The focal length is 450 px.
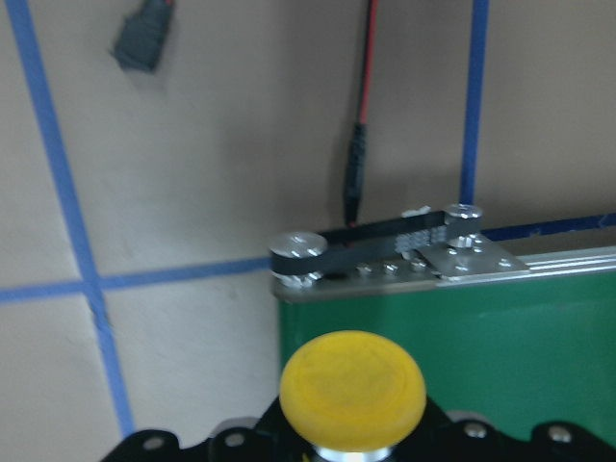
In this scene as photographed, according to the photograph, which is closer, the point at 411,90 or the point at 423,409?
the point at 423,409

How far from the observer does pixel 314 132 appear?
0.258 meters

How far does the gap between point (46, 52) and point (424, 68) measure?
0.200 metres

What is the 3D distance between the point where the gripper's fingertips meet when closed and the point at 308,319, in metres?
0.061

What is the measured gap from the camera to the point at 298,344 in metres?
0.222

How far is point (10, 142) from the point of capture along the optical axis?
0.232 meters

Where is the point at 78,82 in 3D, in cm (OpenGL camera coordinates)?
(-11.9, 7.7, -22.7)

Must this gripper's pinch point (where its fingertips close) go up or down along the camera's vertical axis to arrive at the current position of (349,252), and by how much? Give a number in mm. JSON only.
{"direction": "up", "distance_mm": 48}

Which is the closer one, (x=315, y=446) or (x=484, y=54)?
(x=315, y=446)

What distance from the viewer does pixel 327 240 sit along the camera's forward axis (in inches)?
8.81

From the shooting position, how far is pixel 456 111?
0.268 m

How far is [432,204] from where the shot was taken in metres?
0.287

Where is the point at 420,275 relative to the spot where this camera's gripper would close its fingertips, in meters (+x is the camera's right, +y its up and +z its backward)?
(0.043, 0.036, -0.066)

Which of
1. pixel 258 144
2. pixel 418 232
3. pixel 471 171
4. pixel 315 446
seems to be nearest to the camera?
pixel 315 446

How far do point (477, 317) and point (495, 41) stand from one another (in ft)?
0.518

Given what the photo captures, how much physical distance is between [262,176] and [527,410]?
0.210 meters

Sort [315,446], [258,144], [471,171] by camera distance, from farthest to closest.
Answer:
[471,171] > [258,144] > [315,446]

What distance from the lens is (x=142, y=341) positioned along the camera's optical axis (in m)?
0.287

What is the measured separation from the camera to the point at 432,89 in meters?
0.261

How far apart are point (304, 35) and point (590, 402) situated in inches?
10.83

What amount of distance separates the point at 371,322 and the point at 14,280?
20.6 cm

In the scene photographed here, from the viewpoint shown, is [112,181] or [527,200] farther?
[527,200]

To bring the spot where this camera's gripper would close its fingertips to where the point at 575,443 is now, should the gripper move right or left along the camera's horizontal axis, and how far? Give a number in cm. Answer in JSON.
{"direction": "right", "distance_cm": 4.7}

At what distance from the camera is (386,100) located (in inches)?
10.18

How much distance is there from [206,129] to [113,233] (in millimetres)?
82

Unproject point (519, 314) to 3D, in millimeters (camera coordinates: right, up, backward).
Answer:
(112, -44, -240)

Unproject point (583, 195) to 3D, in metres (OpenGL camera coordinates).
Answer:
(0.188, 0.025, -0.306)
